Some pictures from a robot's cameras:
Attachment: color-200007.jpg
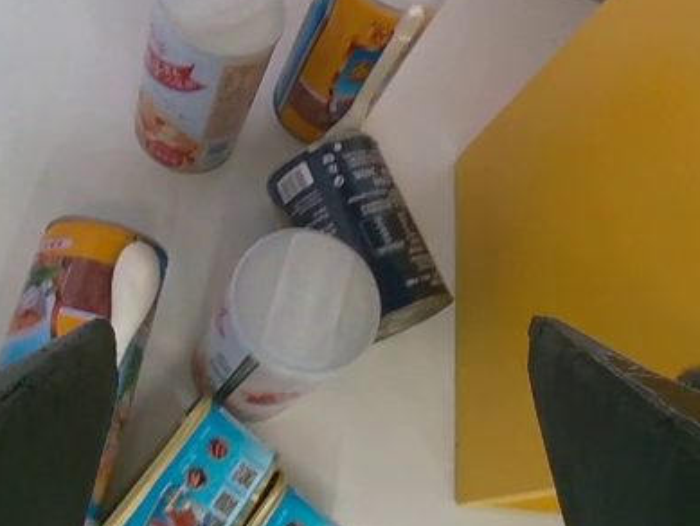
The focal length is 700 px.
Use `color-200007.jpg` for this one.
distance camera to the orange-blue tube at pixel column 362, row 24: 37.1 cm
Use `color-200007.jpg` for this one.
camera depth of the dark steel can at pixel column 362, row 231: 37.8 cm
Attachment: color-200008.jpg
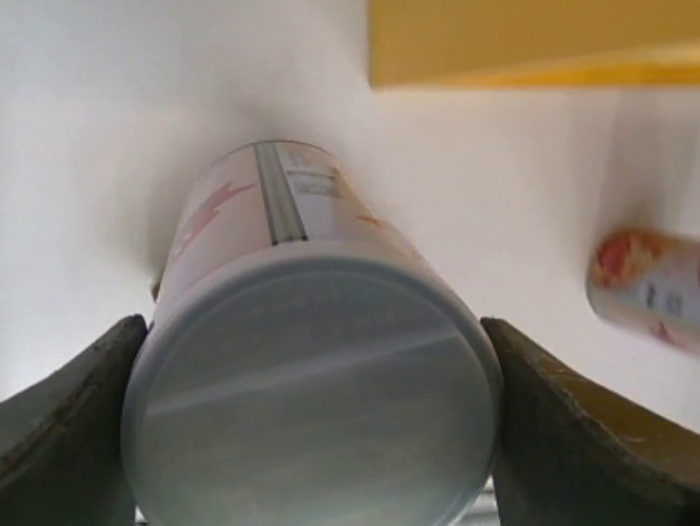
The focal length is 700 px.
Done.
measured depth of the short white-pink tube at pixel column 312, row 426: 11.5 cm
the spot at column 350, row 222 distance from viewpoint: 12.9 cm
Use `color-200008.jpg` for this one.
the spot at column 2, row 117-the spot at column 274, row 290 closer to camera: the spot at column 274, row 290
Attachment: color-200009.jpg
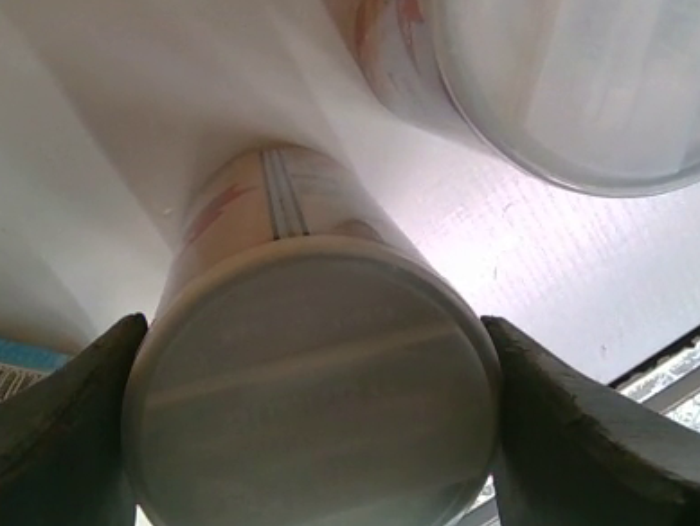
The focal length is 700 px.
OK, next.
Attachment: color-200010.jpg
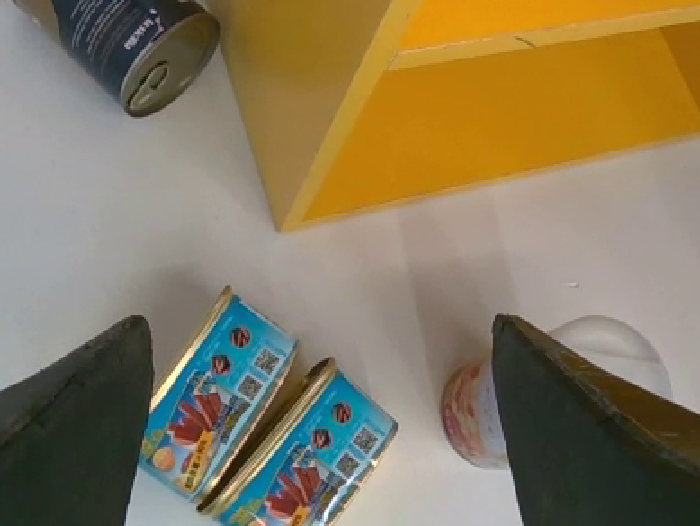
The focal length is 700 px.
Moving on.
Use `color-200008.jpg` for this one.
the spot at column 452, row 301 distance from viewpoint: 11.5 cm
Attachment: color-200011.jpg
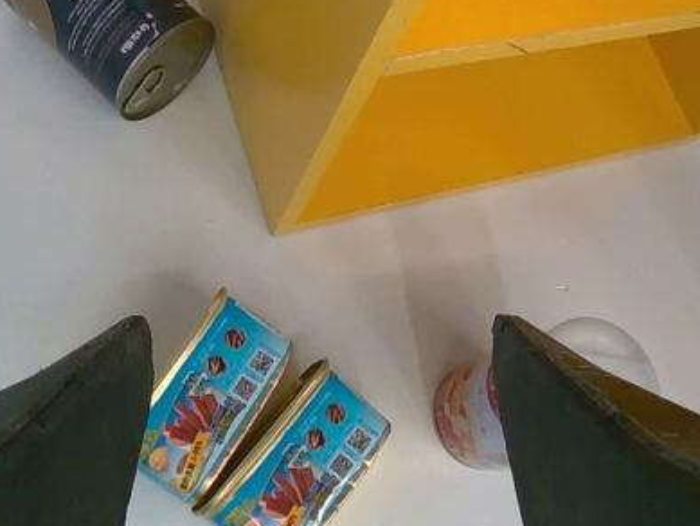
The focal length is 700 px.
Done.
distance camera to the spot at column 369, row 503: 39.6 cm
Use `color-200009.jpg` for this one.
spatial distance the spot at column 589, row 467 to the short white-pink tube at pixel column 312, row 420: 4.6 cm
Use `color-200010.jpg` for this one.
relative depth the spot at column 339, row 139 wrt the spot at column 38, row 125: -9.2 cm
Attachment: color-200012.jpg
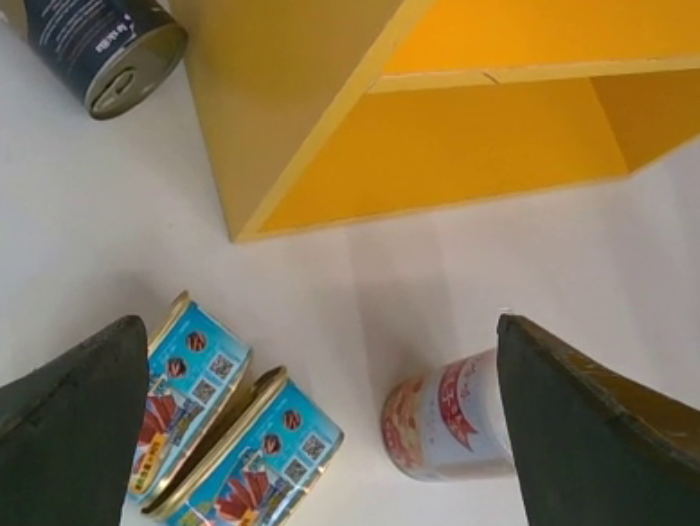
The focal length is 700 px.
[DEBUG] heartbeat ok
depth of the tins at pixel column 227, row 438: 34.3 cm
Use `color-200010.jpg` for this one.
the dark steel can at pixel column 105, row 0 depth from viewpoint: 36.1 cm
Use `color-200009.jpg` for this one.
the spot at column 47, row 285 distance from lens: 23.0 cm
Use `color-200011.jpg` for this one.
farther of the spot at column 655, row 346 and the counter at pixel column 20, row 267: the spot at column 655, row 346
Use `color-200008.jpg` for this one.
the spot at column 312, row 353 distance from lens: 11.1 cm
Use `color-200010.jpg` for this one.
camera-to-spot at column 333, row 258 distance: 42.9 cm
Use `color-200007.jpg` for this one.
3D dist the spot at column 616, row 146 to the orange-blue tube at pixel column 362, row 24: 14.4 cm
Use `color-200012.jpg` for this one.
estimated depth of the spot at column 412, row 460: 40.2 cm
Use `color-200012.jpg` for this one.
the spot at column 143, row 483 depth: 32.5 cm
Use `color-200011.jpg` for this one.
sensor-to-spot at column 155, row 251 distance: 40.6 cm
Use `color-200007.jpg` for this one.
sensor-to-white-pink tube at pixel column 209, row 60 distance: 33.7 cm
